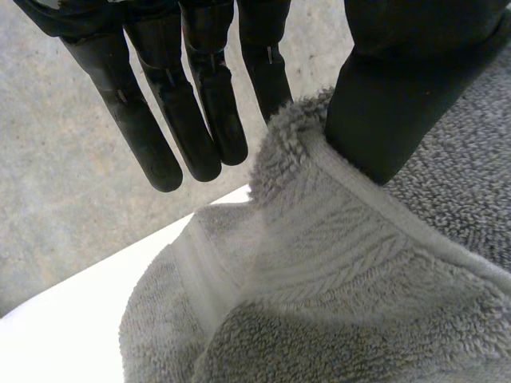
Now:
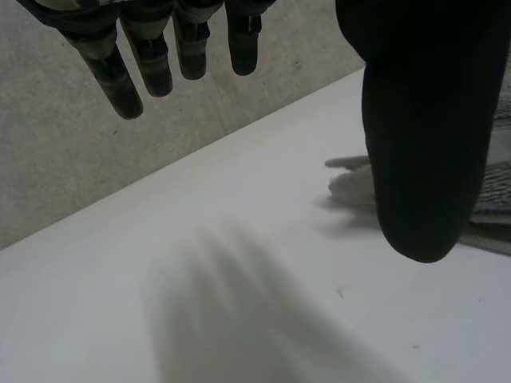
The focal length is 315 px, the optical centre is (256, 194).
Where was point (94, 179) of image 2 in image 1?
[145, 213]
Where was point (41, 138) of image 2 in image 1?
[96, 172]
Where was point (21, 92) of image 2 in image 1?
[81, 128]
